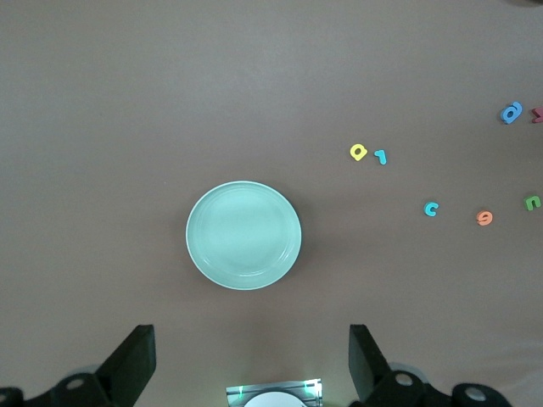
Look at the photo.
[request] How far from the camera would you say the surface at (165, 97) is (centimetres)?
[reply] 52.9cm.
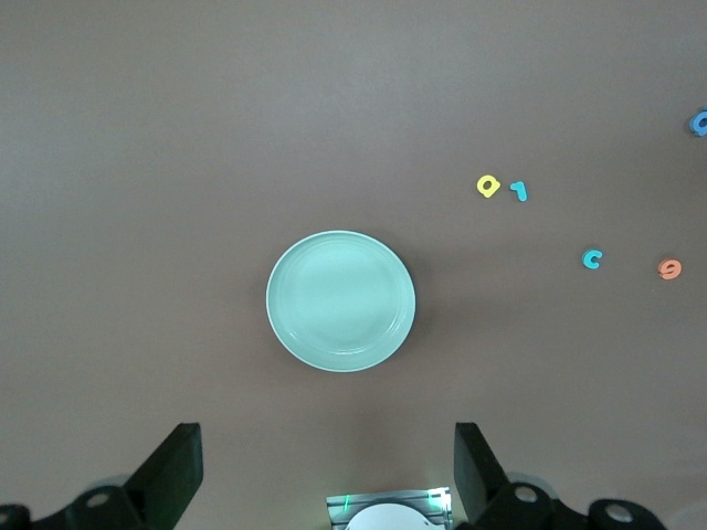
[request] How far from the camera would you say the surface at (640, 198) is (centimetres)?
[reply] 53.5cm.
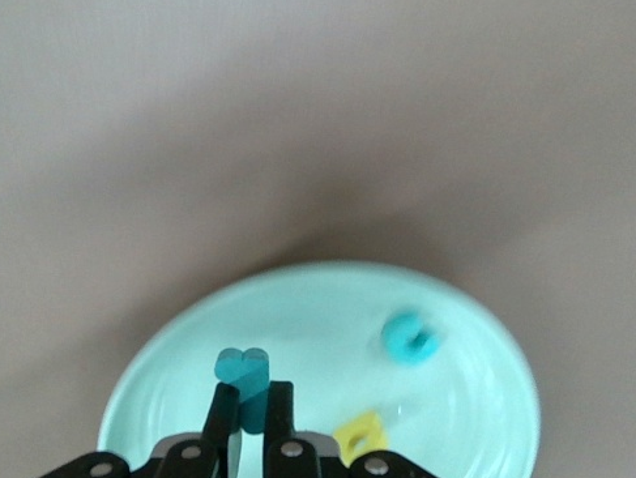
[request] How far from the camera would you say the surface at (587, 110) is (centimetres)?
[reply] 21.8cm.
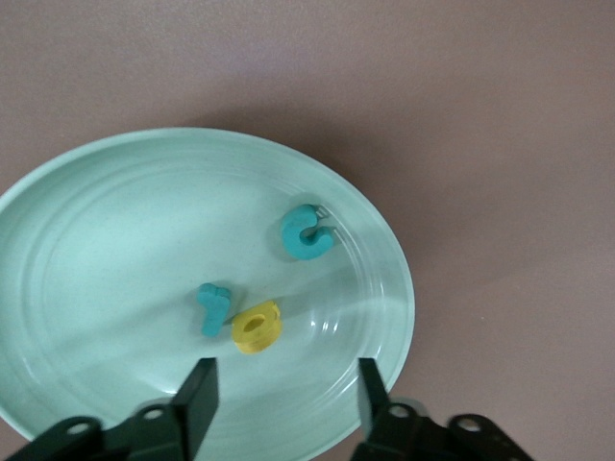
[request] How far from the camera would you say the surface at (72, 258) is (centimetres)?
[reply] 16.6cm.
